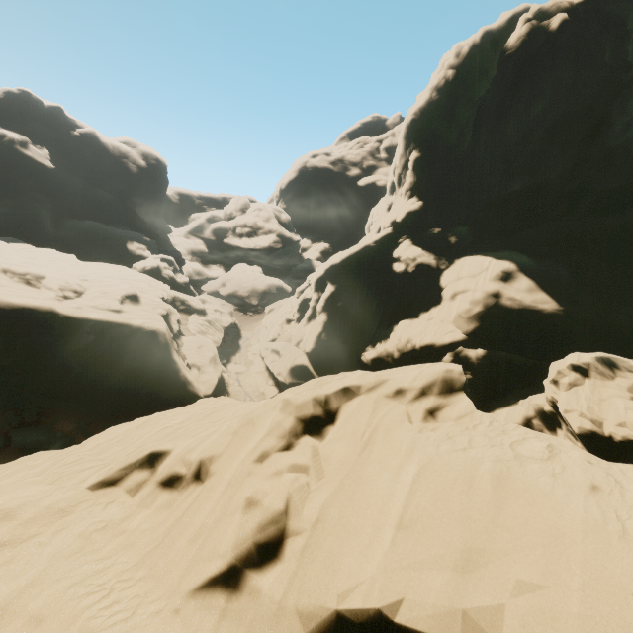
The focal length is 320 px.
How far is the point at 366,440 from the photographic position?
827 cm

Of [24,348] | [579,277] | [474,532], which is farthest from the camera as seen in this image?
[579,277]

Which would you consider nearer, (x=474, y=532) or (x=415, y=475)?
(x=474, y=532)

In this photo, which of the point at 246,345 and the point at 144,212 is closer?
the point at 246,345

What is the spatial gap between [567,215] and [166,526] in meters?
43.2

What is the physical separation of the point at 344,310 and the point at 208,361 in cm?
1720

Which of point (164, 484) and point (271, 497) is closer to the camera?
point (271, 497)

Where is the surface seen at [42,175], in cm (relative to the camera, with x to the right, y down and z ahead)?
(-4615, -2370, 5322)

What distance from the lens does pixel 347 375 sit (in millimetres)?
12188

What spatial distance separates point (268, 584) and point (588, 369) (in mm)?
21321

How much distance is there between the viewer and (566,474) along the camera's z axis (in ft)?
19.9

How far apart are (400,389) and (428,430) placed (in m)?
1.49

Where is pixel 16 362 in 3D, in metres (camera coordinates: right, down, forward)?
(-24.66, 3.78, 26.00)

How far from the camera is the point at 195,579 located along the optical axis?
20.7ft

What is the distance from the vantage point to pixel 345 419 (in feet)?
29.5

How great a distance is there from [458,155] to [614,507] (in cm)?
3868

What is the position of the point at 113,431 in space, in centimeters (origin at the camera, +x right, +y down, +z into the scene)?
(-1009, 572, 1572)

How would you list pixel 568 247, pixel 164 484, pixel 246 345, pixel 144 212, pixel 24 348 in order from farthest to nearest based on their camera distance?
pixel 144 212 → pixel 246 345 → pixel 568 247 → pixel 24 348 → pixel 164 484

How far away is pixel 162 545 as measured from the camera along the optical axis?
717cm

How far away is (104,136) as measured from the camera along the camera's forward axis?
231 ft

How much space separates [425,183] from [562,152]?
13.4 meters

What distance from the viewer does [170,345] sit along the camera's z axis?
33375 mm

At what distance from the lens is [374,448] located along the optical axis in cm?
797
